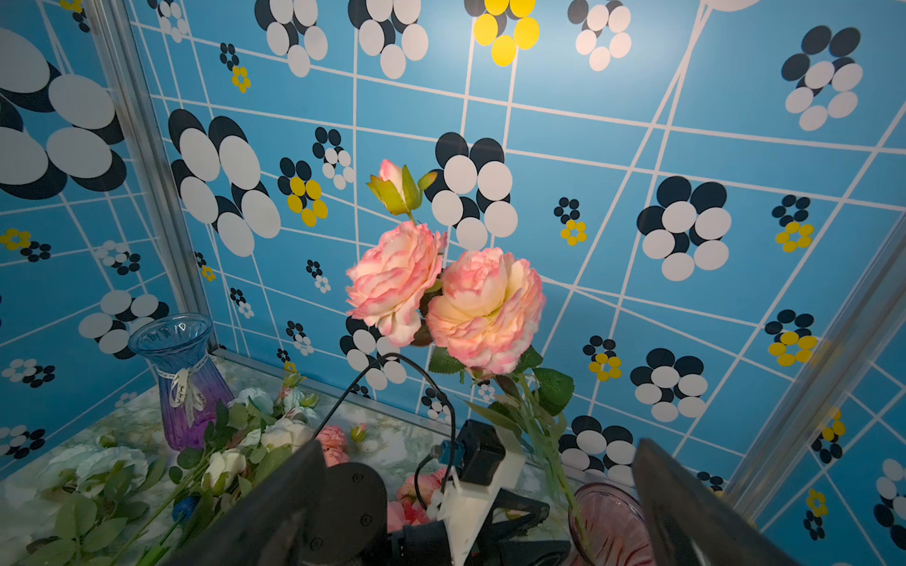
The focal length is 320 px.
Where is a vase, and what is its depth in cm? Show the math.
Pixel: (171, 340)
Edges: (164, 317), (207, 424)
Apparent size = sqrt((207 - 164)^2 + (424 - 317)^2) = 115 px
Actual size ≈ 18.1 cm
Distance = focal length * actual size / apparent size = 320 * 18.1 / 115 = 50.4 cm
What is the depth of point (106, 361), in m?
0.634
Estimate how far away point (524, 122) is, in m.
0.447
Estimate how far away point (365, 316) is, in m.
0.232
